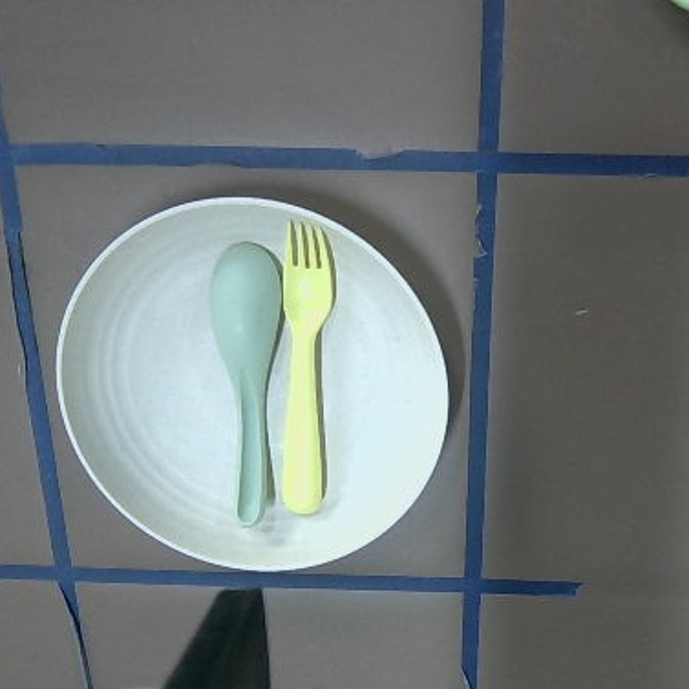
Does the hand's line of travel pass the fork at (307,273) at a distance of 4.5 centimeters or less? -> no
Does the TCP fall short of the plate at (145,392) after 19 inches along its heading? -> no
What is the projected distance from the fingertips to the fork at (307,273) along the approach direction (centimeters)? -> To be level with the fork at (307,273), the gripper must still advance 27.1 centimeters.
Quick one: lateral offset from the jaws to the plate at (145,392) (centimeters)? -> The lateral offset of the plate at (145,392) from the gripper fingertips is 18.3 centimeters to the left.
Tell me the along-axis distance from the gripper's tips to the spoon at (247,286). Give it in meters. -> The along-axis distance from the fingertips to the spoon at (247,286) works out to 0.269 meters.
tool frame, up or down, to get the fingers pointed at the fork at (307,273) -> In the tool frame, pointing straight at the fork at (307,273) requires the gripper to move up.
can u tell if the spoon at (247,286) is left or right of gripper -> In the photo, the spoon at (247,286) is found to the left of the gripper.
